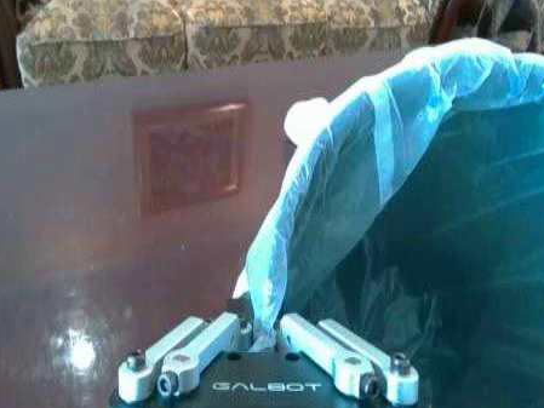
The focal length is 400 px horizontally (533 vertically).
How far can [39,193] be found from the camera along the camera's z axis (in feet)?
2.035

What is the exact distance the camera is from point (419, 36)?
5.463ft

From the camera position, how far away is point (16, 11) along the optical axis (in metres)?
1.097

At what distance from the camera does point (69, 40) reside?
1.120 metres

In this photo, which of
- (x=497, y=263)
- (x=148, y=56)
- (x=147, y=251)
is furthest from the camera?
(x=148, y=56)

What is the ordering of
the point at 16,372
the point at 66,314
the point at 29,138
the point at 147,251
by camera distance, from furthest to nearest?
the point at 29,138
the point at 147,251
the point at 66,314
the point at 16,372

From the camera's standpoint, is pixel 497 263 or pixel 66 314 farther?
pixel 66 314

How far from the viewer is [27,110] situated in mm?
766

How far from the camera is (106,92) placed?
0.840 metres

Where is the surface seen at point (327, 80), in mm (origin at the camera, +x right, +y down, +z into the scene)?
(143, -245, 1040)

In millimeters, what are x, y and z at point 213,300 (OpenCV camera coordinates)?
(-82, 99, 544)

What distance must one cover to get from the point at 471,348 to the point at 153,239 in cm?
43.0

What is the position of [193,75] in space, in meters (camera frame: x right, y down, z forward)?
(-0.198, -0.241, 0.958)

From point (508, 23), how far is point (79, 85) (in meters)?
1.730

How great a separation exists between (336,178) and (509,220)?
6.48 inches

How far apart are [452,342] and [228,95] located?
2.223 ft

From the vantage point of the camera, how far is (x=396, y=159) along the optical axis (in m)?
0.237

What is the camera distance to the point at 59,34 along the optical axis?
1.111 meters

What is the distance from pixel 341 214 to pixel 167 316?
344mm

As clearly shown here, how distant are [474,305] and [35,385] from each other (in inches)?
17.87

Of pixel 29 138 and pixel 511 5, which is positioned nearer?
pixel 29 138

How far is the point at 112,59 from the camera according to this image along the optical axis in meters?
1.187

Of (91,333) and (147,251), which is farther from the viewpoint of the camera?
(147,251)
